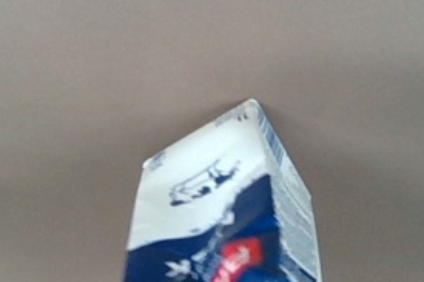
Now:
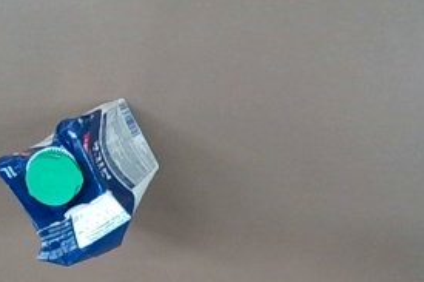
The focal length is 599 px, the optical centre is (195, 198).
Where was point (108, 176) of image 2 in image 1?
out of view
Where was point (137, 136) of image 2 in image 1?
[283, 160]
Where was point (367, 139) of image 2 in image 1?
out of view
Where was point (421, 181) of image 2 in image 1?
out of view
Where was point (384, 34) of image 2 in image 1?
out of view
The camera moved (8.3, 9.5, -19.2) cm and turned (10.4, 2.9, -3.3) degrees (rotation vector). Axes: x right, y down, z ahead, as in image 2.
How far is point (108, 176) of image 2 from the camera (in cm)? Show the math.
Match in image 1: out of view, so can't triangulate
Estimated depth ≈ 39.0 cm
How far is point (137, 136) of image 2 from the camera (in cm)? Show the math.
Match in image 1: (283, 160)
Lens distortion: small
Without the rotation = (283, 160) rotated by (-10.4, -2.9, 3.3) degrees = (251, 273)
Shift in y = 273 − 136 = 137 px
Pixels from centre = 273 − 198 = 75 px
Depth = (focal length × move down − pixels from centre × move ahead) ÷ shift = (599 × 9.5 − 75 × (-19.2)) ÷ 137 = (5690.5 − (-1440)) ÷ 137 = 7130.5 ÷ 137 = 52.0 cm
